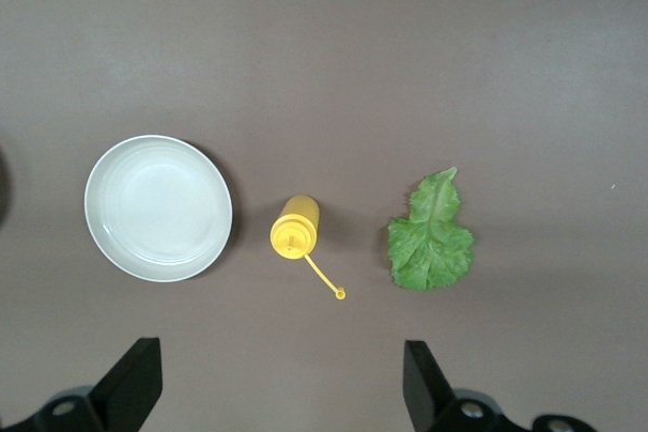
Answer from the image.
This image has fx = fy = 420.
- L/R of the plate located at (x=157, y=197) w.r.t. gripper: left
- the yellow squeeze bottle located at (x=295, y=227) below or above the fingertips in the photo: above
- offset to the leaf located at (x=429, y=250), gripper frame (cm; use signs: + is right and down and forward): (17, 5, 38)
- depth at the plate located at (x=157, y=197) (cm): 56
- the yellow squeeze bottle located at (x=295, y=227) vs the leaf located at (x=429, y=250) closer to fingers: yellow squeeze bottle
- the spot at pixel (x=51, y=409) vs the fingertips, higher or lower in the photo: lower
